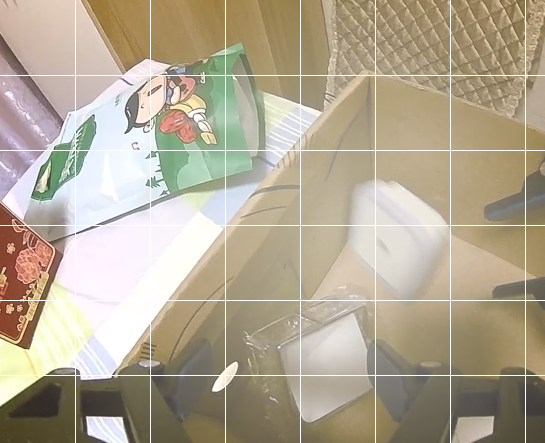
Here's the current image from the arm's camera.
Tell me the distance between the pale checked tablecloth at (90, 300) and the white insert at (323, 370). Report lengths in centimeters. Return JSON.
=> {"value_cm": 22.2}
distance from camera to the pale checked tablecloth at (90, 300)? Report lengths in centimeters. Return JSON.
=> {"value_cm": 31.9}
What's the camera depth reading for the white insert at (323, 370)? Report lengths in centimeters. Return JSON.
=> {"value_cm": 21.4}
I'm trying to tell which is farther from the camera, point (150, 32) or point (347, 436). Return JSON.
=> {"value": "point (150, 32)"}
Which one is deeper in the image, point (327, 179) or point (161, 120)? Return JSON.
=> {"value": "point (161, 120)"}
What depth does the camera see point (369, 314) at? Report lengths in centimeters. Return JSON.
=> {"value_cm": 25.8}
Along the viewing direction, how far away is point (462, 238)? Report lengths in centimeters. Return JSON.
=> {"value_cm": 26.9}
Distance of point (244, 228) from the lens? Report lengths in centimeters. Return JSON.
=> {"value_cm": 17.1}
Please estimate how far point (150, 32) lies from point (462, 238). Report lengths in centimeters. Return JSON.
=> {"value_cm": 52.7}
